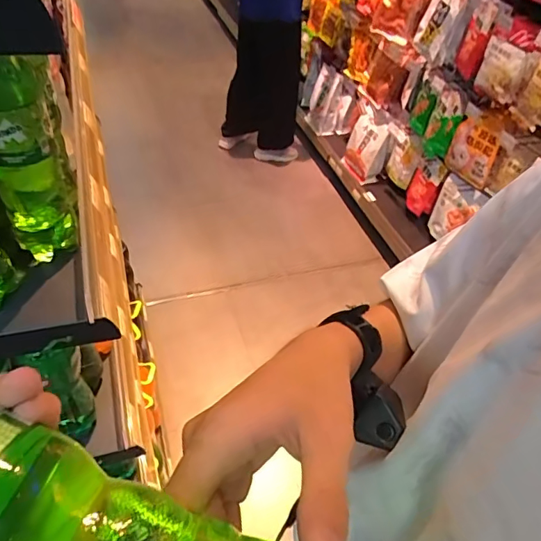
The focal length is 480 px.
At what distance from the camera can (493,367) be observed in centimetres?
24.4

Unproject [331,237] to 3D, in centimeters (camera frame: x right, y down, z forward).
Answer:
(33.3, -18.1, 262.1)

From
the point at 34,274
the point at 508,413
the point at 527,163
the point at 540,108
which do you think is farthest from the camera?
the point at 527,163

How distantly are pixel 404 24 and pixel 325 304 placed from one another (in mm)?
1207

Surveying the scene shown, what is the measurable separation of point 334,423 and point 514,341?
0.100m

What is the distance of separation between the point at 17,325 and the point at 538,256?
1.479ft

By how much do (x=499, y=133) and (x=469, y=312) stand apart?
5.210ft

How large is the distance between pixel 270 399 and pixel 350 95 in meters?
2.418

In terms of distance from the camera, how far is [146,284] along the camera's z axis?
2161 mm

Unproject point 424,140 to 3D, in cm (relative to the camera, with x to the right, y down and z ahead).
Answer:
(64.7, -54.8, 201.0)

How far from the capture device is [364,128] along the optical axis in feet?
7.478

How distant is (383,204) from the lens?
224.9 cm

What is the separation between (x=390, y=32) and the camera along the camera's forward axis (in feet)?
6.609

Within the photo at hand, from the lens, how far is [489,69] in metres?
1.578

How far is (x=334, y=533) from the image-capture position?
0.178 m

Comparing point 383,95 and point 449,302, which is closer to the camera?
point 449,302

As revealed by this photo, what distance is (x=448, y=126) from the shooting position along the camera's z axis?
1845mm

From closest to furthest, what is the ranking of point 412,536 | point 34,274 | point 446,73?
point 412,536
point 34,274
point 446,73

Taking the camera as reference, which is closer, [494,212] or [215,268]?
[494,212]

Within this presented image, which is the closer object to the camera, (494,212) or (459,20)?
(494,212)

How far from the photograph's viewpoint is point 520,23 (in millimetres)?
1461

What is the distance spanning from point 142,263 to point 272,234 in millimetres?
723

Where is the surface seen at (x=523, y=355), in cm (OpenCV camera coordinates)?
(12.1, 4.1, 22.9)
